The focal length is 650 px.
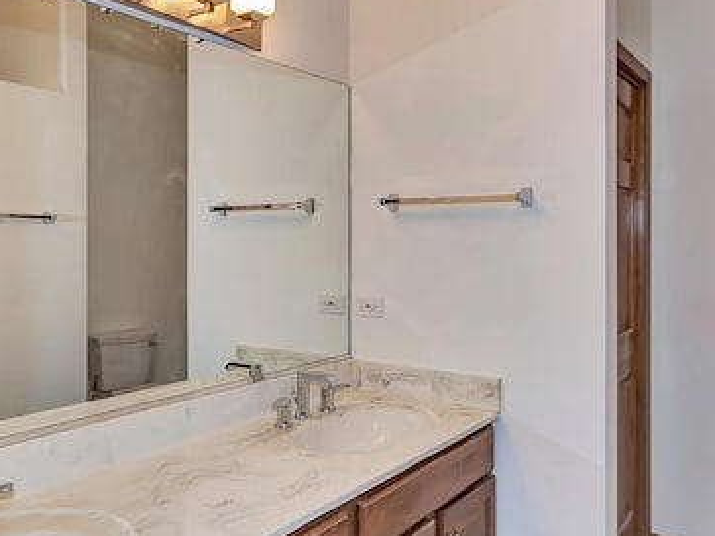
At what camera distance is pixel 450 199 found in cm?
204

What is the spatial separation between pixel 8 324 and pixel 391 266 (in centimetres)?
118

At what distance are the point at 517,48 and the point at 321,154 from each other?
0.73m

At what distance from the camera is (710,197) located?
8.93 feet

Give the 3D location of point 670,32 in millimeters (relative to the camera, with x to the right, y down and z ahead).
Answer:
(1331, -1005, 2771)

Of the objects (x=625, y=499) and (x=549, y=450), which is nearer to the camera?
(x=549, y=450)

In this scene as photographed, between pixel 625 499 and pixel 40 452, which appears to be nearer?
pixel 40 452

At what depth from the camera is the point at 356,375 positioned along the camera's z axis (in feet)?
7.50

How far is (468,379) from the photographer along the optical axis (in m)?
2.05

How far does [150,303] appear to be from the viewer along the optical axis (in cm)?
179

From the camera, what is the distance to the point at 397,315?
2208mm

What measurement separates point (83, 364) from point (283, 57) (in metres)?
1.09

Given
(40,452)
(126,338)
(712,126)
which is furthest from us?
(712,126)

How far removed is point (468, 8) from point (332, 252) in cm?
91

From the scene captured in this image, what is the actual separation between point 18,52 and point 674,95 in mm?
2504

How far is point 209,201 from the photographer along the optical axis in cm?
198

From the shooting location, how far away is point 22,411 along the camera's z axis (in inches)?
56.5

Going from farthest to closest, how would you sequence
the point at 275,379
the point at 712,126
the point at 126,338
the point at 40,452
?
the point at 712,126
the point at 275,379
the point at 126,338
the point at 40,452

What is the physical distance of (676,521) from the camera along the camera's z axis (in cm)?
288

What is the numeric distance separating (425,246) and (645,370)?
1331 mm

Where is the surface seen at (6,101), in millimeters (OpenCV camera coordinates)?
(-790, -376, 1433)

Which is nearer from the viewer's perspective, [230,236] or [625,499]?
[230,236]

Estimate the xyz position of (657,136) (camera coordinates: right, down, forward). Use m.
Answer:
(1.28, -0.57, 2.82)
